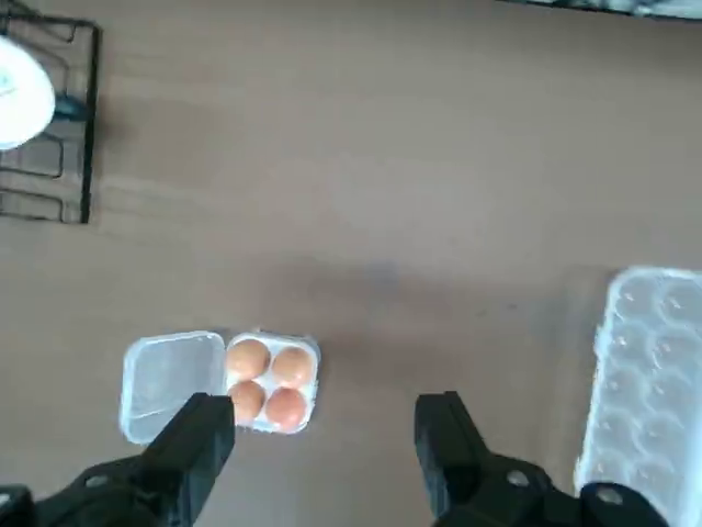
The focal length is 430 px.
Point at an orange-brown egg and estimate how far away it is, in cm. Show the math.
Position in the image: (293, 367)
Edge pixels: (272, 367), (313, 367)
Apparent size = 313 - 272 = 41 px
Real size ≈ 4.4 cm
Depth = focal length · real size / apparent size = 430 · 4.4 / 41 = 46.1 cm
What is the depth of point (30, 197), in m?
0.501
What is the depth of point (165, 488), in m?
0.089
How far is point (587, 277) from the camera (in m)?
0.460
